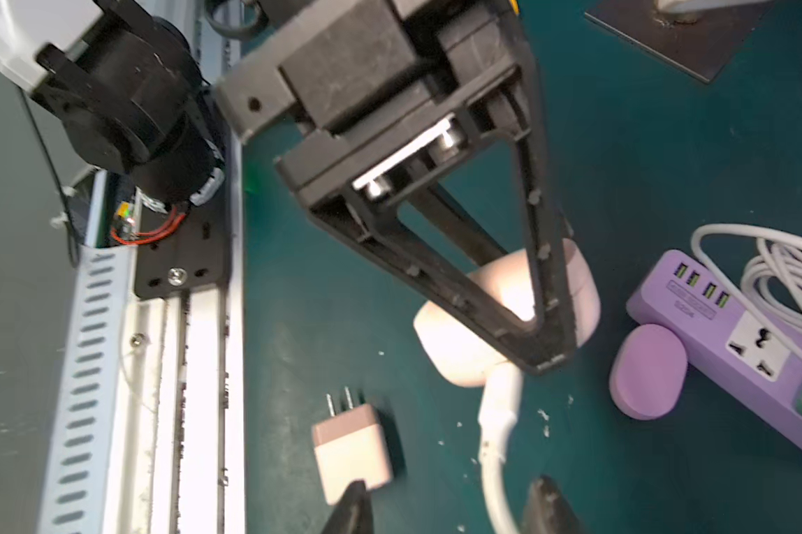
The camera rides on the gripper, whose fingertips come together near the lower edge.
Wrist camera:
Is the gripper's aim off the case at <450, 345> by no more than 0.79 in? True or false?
True.

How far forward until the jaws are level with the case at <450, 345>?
Around 2.4 in.

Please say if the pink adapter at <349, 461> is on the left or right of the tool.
Left.

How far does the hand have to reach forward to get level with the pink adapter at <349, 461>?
Around 5.7 in.

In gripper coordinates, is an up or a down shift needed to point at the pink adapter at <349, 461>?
Down.

